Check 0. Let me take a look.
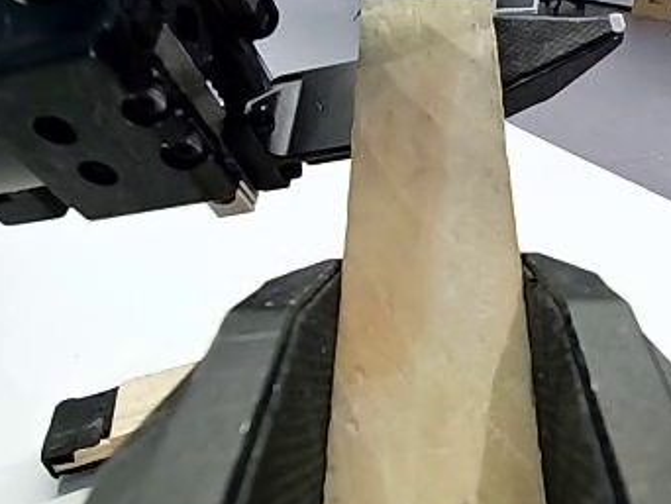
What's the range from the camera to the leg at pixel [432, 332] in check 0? About 8.8 cm
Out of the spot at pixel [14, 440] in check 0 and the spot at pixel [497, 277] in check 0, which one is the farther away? The spot at pixel [14, 440] in check 0
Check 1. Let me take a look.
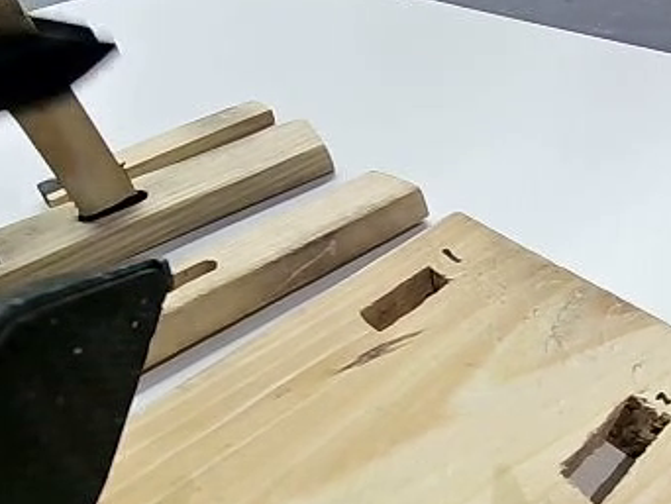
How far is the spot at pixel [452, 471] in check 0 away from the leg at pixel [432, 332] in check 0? About 2.0 cm
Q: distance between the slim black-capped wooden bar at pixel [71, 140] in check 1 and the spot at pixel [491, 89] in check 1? About 25.4 cm
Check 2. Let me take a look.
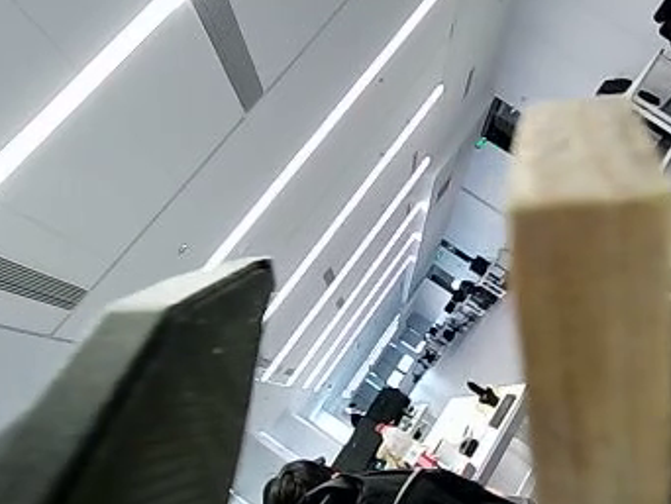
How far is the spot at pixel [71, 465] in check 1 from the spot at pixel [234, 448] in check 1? About 10.9 cm
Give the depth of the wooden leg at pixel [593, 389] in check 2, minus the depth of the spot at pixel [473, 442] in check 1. -10.5 cm
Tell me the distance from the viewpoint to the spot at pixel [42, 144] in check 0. About 11.0 cm
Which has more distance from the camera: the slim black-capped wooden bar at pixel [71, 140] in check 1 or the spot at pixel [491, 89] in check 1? The spot at pixel [491, 89] in check 1
